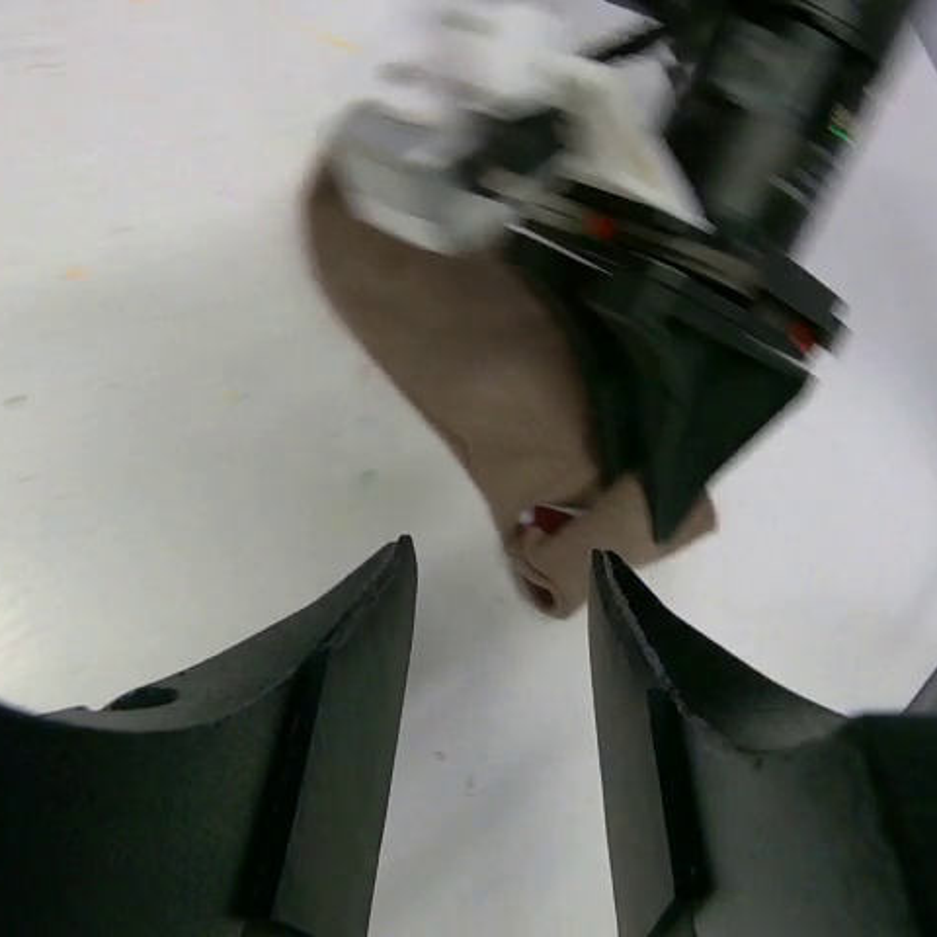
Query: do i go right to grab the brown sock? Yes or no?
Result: no
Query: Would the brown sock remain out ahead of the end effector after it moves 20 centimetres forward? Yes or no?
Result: no
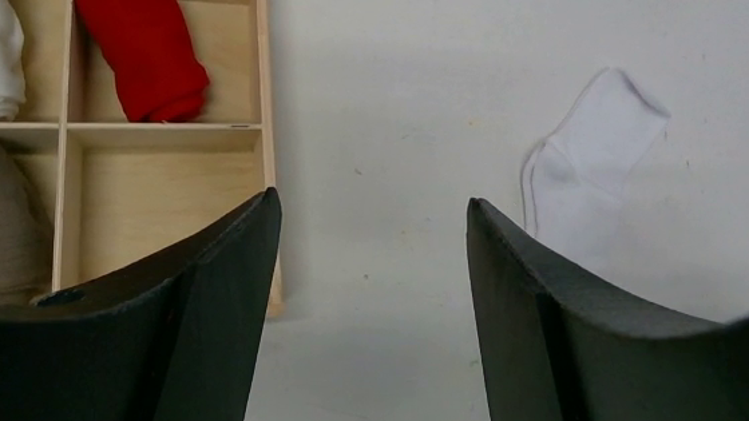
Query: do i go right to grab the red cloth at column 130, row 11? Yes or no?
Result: no
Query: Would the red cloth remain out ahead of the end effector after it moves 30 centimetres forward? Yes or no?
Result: no
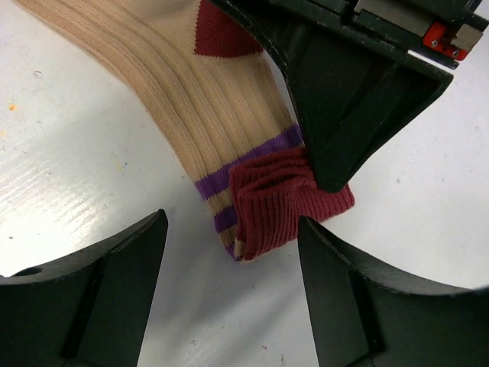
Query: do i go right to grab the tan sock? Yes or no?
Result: no
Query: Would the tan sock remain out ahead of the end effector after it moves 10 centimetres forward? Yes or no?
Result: no
